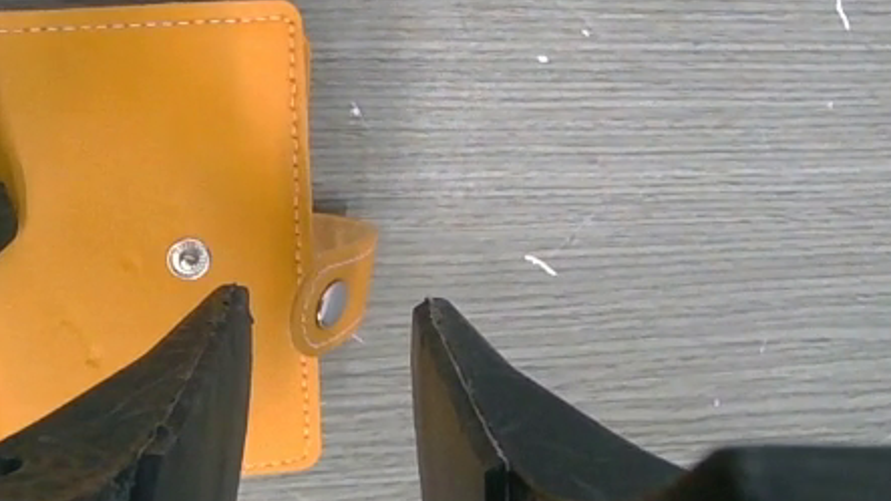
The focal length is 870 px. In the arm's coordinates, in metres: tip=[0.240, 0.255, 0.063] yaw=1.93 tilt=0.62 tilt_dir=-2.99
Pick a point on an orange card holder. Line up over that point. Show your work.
Orange card holder: pixel (125, 111)
Going straight down, the gripper lands at: (306, 248)
Offset right in the picture ≈ -0.036 m
Offset up in the picture ≈ 0.030 m
Picture right, in the arm's axes = (cos(yaw), sin(yaw)) = (cos(1.93), sin(1.93)) = (-0.352, 0.936)
Picture up, in the arm's axes = (-sin(yaw), cos(yaw)) = (-0.936, -0.352)
Move = offset right × picture right + offset up × picture up = -0.036 × (-0.352, 0.936) + 0.030 × (-0.936, -0.352) = (-0.015, -0.044) m
Goal = tip + move = (0.240, 0.255) + (-0.015, -0.044) = (0.225, 0.211) m
Length of the move = √((-0.015)² + (-0.044)²) = 0.046 m
Lined up before moving (within 0.02 m)? 0.046 ≥ 0.02, so no
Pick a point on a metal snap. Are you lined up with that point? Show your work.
Metal snap: pixel (190, 258)
Going straight down, the gripper lands at: (306, 248)
Offset right in the picture ≈ -0.024 m
Offset up in the picture ≈ -0.001 m
Picture right, in the arm's axes = (cos(yaw), sin(yaw)) = (cos(1.93), sin(1.93)) = (-0.352, 0.936)
Picture up, in the arm's axes = (-sin(yaw), cos(yaw)) = (-0.936, -0.352)
Move = offset right × picture right + offset up × picture up = -0.024 × (-0.352, 0.936) + (-0.001) × (-0.936, -0.352) = (0.009, -0.022) m
Goal = tip + move = (0.240, 0.255) + (0.009, -0.022) = (0.249, 0.233) m
Length of the move = √(0.009² + (-0.022)²) = 0.024 m
Lined up (within 0.02 m)? 0.024 ≥ 0.02, so no
